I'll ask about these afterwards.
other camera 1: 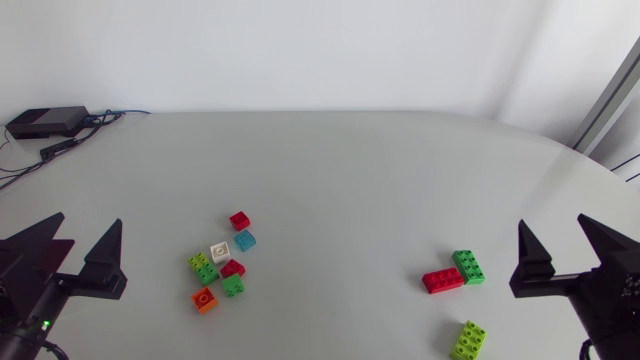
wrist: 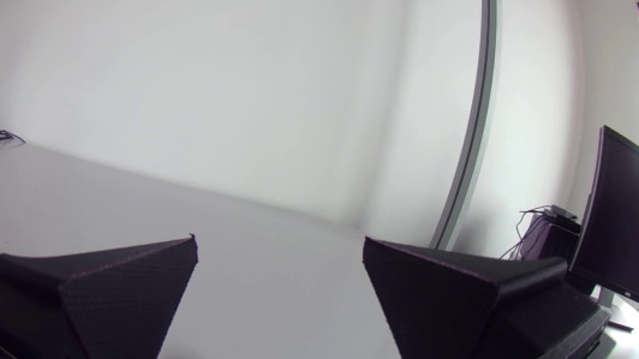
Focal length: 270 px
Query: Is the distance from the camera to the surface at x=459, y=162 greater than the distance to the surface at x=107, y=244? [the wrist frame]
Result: Yes
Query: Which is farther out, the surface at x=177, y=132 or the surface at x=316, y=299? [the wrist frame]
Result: The surface at x=177, y=132
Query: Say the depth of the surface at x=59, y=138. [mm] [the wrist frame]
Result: 599 mm
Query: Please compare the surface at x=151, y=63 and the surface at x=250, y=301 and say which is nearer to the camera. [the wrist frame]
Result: The surface at x=250, y=301
